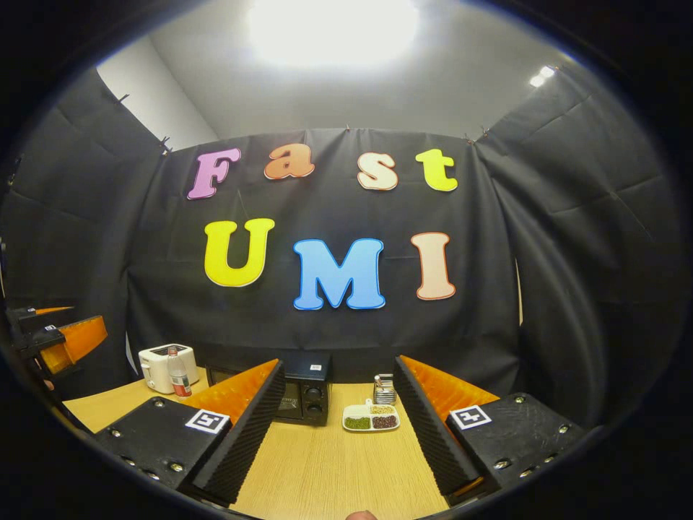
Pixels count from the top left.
Of the point at (x=333, y=131) and the point at (x=356, y=278), the lower depth value goes to the point at (x=356, y=278).
Measured from the camera, the closer of the point at (x=251, y=206) and the point at (x=430, y=352) is the point at (x=430, y=352).
Measured from the camera, the point at (x=319, y=148) is 105.5 cm away.
The point at (x=156, y=253) appears at a camera distance of 88.8 cm.
The depth of the point at (x=171, y=159) is 102.2 cm.
